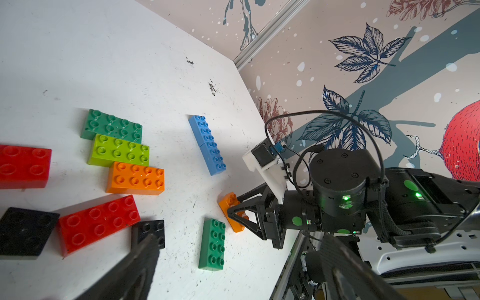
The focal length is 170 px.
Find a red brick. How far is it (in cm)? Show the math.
Location: (98, 223)
Endpoints: (91, 207), (102, 238)
Size in the image = √((102 - 91)² + (238 - 207)²) = 33 px
True size ≈ 3.1 cm
Distance = focal length · true size / size in the image = 170 · 3.1 / 33 = 16.0 cm
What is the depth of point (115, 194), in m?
0.208
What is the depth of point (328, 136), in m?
0.661
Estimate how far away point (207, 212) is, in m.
0.299
